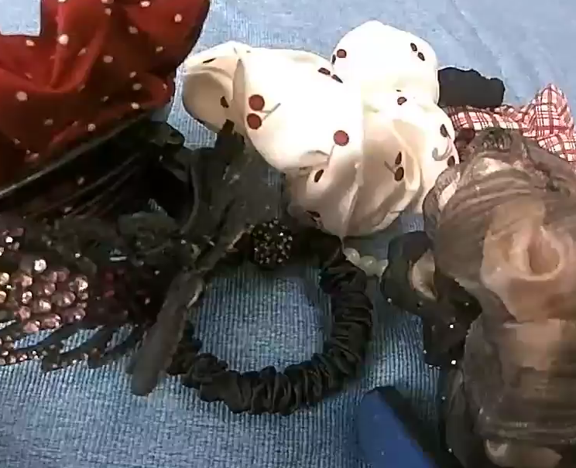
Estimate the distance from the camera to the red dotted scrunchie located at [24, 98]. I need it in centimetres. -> 6.7 cm
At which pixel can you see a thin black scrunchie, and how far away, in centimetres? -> [287, 361], 11.7 cm
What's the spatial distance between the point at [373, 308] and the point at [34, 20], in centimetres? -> 19.6 cm
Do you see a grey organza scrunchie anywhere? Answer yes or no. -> yes
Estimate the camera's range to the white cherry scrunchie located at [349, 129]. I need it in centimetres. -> 10.4 cm
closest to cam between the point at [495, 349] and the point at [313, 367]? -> the point at [495, 349]
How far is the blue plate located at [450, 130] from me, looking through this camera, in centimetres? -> no blue plate visible
